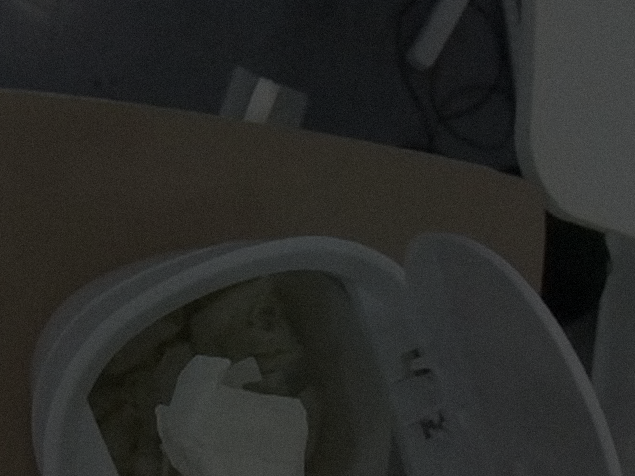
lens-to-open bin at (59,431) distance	161 mm
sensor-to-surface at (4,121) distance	282 mm
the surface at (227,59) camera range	1246 mm
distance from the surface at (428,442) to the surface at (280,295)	95 mm
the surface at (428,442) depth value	219 mm
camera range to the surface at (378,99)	1372 mm
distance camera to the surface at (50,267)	288 mm
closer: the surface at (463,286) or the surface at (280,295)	The surface at (463,286)
